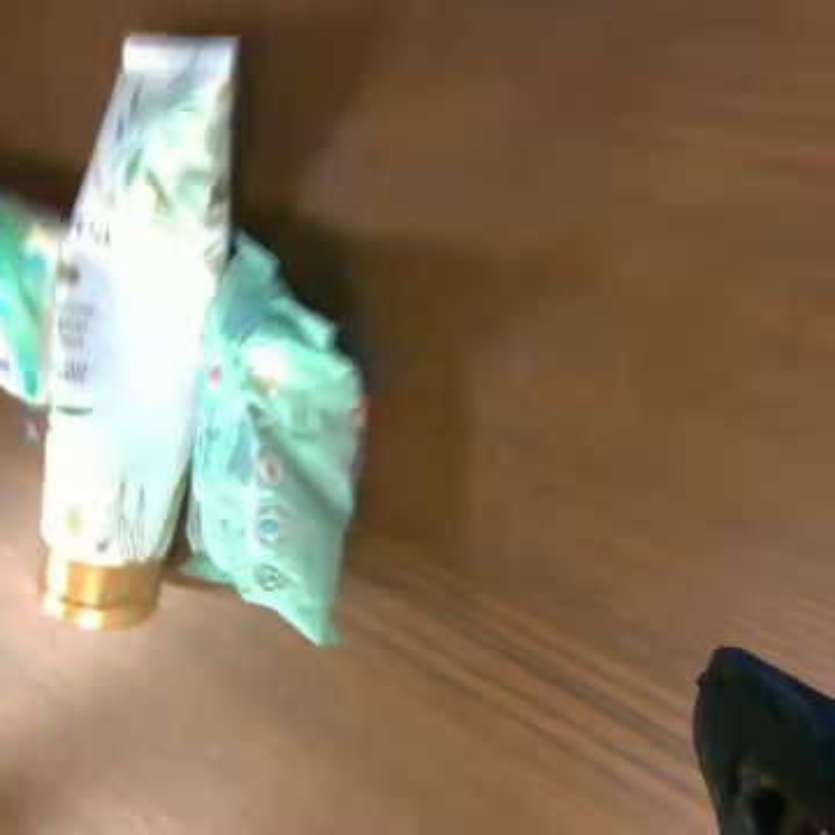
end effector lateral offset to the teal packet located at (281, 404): left 0.9 centimeters
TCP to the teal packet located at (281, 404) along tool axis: 13.5 centimeters
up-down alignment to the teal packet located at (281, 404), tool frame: down 2.0 centimeters
